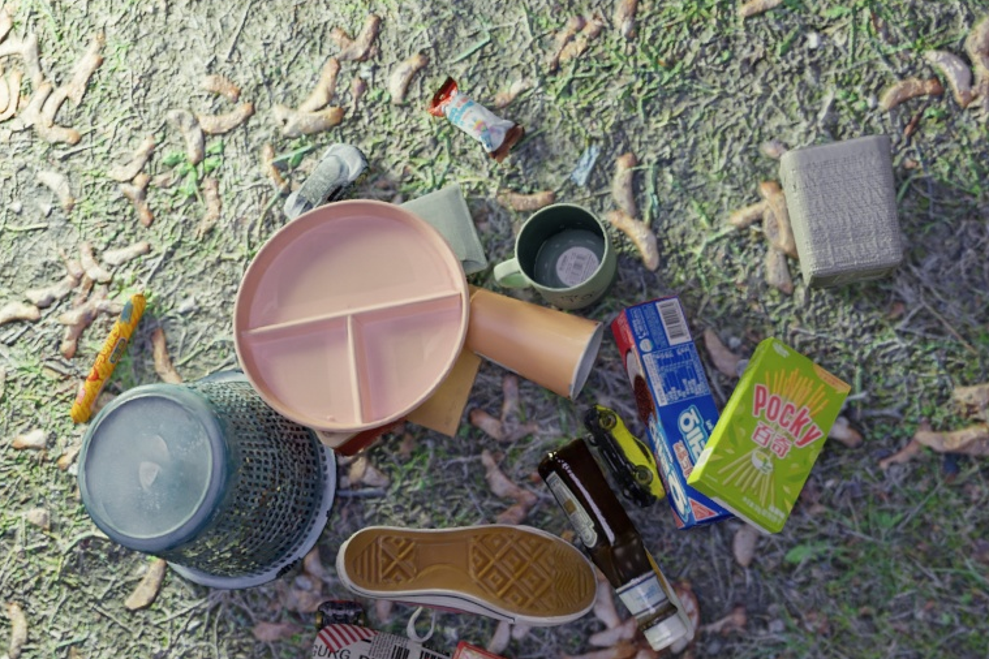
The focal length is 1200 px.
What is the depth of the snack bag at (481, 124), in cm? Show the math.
Edges: (437, 91), (513, 147)
Physical size ≈ 9.6 cm
Apparent size = √((513 − 437)² + (147 − 91)²) = 94 px
Depth = focal length × physical size / apparent size = 1200 × 9.6 / 94 = 122.6 cm
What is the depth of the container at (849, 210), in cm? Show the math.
Edges: (831, 143), (855, 282)
Physical size ≈ 12.6 cm
Apparent size = √((855 − 831)² + (282 − 143)²) = 141 px
Depth = focal length × physical size / apparent size = 1200 × 12.6 / 141 = 107.2 cm
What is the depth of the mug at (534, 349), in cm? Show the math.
Edges: (469, 325), (595, 361)
Physical size ≈ 12.4 cm
Apparent size = √((595 − 469)² + (361 − 325)²) = 131 px
Depth = focal length × physical size / apparent size = 1200 × 12.4 / 131 = 113.6 cm
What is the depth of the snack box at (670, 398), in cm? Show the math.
Edges: (643, 302), (715, 522)
Physical size ≈ 20.9 cm
Apparent size = √((715 − 643)² + (522 − 302)²) = 231 px
Depth = focal length × physical size / apparent size = 1200 × 20.9 / 231 = 108.6 cm
